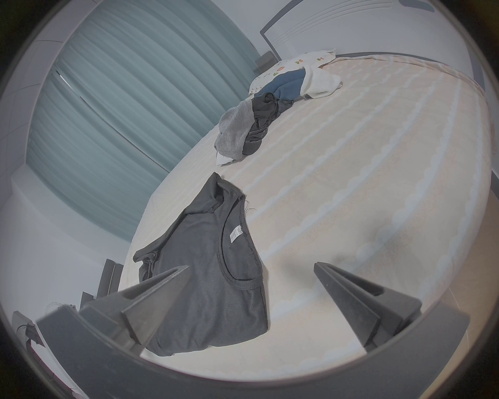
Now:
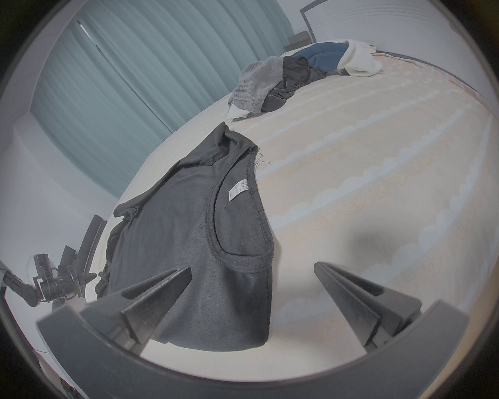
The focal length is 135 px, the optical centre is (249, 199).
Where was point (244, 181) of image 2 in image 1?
[239, 227]
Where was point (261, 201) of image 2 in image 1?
[252, 241]
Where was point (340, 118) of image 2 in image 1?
[303, 157]
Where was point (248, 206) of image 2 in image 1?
[244, 245]
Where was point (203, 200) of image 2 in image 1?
[213, 243]
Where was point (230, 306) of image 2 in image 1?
[243, 311]
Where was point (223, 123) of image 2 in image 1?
[214, 173]
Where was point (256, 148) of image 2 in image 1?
[244, 196]
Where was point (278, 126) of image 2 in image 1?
[257, 172]
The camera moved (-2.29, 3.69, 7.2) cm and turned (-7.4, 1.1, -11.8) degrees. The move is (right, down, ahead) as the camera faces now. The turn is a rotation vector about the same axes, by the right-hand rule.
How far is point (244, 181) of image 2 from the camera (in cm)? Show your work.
Same point in image 1: (239, 227)
Lens distortion: small
Corrected for the turn = (239, 227) rotated by (7.4, -1.1, 11.8) degrees = (233, 207)
Shift in y = 207 - 181 = 26 px
Pixels from centre = 207 - 199 = 8 px
Depth = (focal length * move down - pixels from centre * move ahead) / shift = (135 * 3.69 - 8 * 7.2) / 26 = (498.15 - 57.6) / 26 = 440.55 / 26 = 16.9 cm
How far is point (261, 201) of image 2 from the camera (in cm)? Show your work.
Same point in image 1: (252, 241)
Lens distortion: small
Corrected for the turn = (252, 241) rotated by (7.4, -1.1, 11.8) degrees = (243, 222)
Shift in y = 222 - 201 = 21 px
Pixels from centre = 222 - 199 = 23 px
Depth = (focal length * move down - pixels from centre * move ahead) / shift = (135 * 3.69 - 23 * 7.2) / 21 = (498.15 - 165.6) / 21 = 332.55 / 21 = 15.8 cm
